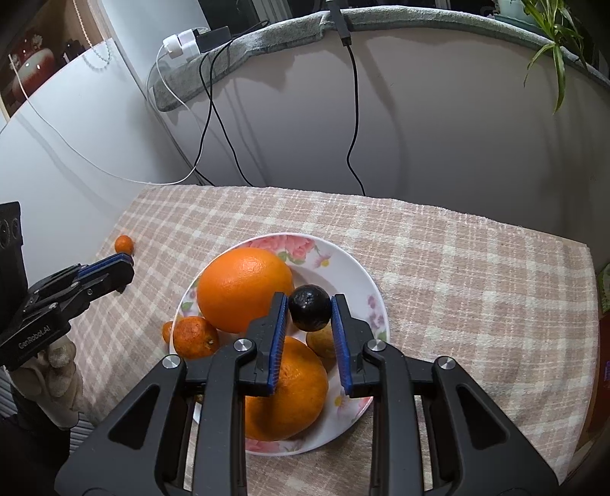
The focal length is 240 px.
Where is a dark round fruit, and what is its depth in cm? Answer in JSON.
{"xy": [310, 309], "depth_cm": 10.8}
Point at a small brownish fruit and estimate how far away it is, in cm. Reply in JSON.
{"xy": [322, 340], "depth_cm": 14.4}
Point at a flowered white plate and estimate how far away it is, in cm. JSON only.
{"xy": [366, 282], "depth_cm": 15.9}
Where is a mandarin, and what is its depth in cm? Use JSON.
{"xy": [195, 338], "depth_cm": 14.7}
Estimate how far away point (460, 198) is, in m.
0.348
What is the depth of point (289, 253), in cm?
20.0
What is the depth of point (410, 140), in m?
0.310
